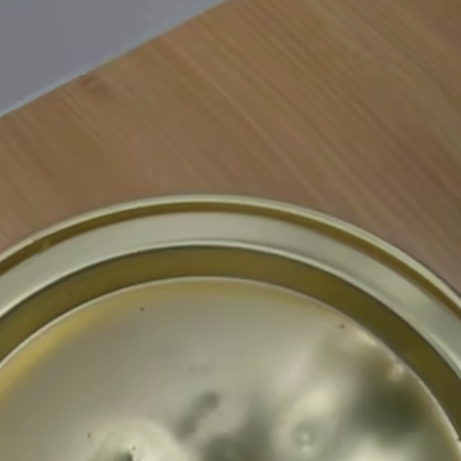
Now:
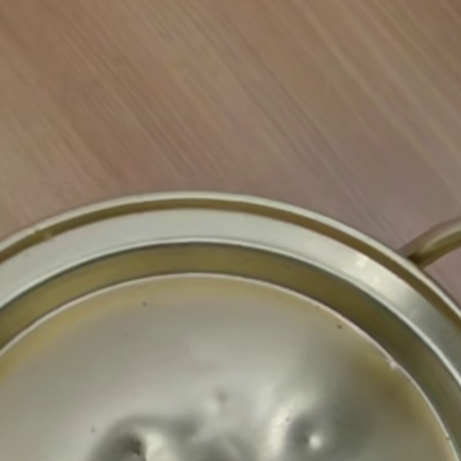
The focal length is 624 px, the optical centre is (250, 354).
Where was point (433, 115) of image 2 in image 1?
[378, 225]
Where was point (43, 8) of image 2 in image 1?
[70, 150]
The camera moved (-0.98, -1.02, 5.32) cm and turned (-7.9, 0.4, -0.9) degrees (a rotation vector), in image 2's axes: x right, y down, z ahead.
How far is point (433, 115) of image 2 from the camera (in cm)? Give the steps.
Same point in image 1: (378, 225)
Lens distortion: small
Corrected for the turn = (378, 225) rotated by (7.9, -0.4, 0.9) degrees = (381, 134)
Parallax in x = 381 − 433 = -52 px
Pixels from centre = 381 − 250 = 131 px
Depth = (focal length × move right − pixels from centre × move ahead) ÷ parallax = (624 × (-0.98) − 131 × 5.32) ÷ (-52) = (-611.52 − 696.92) ÷ (-52) = -1308.44 ÷ (-52) = 25.2 cm
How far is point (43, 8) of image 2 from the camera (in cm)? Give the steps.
Same point in image 1: (70, 150)
Lens distortion: too large to triangulate
Depth by eye ≈ 24.4 cm
